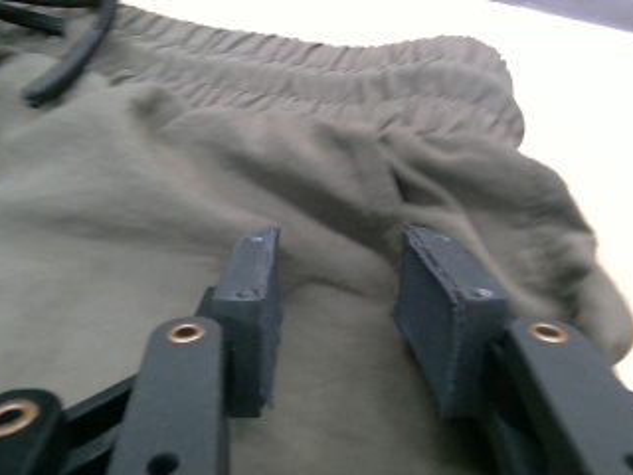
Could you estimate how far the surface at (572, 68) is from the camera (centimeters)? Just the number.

16.6

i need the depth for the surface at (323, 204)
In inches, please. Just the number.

5.3

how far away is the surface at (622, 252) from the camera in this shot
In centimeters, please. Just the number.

11.8

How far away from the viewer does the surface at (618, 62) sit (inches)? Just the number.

6.6

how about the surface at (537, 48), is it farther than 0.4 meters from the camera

no

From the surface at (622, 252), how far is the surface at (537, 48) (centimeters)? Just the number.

9.7

